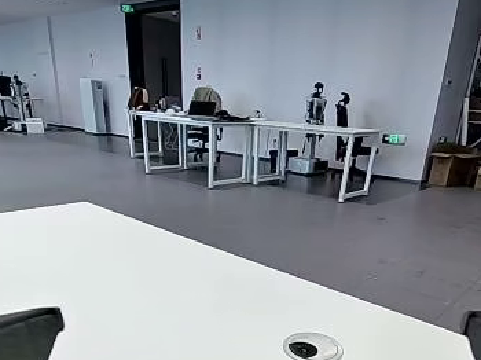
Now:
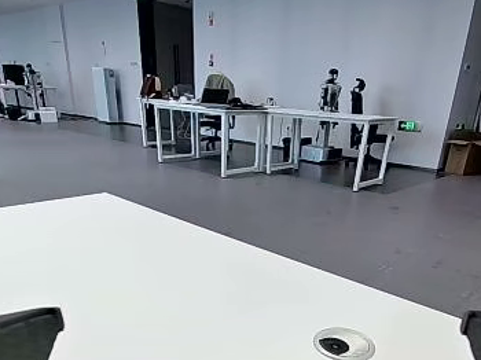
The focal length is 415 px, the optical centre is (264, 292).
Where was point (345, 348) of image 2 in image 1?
[313, 351]
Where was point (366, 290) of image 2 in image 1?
[339, 296]
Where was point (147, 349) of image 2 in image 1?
[119, 354]
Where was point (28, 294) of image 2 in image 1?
[2, 301]
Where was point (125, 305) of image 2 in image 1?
[100, 311]
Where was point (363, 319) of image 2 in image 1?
[335, 324]
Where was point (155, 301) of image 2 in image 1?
[131, 307]
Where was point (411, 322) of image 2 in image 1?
[381, 326]
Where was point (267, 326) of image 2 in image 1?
[240, 331]
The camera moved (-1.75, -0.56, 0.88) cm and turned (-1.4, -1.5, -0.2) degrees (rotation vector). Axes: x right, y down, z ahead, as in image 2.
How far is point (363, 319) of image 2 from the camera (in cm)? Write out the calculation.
Same point in image 1: (335, 324)
Lens distortion: small
Corrected for the turn = (335, 324) rotated by (1.4, 1.5, 0.2) degrees = (346, 314)
Disparity in x = 346 - 363 = -17 px
Pixels from centre = 346 - 264 = 82 px
Depth = (focal length * move right - pixels from centre * move ahead) / disparity = (415 * (-1.75) - 82 * 0.88) / (-17) = (-726.25 - 72.16) / (-17) = -798.41 / (-17) = 47.0 cm
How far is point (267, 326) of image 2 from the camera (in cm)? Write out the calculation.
Same point in image 1: (240, 331)
Lens distortion: small
Corrected for the turn = (240, 331) rotated by (1.4, 1.5, 0.2) degrees = (251, 321)
Disparity in x = 251 - 267 = -16 px
Pixels from centre = 251 - 264 = -13 px
Depth = (focal length * move right - pixels from centre * move ahead) / disparity = (415 * (-1.75) - (-13) * 0.88) / (-16) = (-726.25 - (-11.44)) / (-16) = -714.81 / (-16) = 44.7 cm
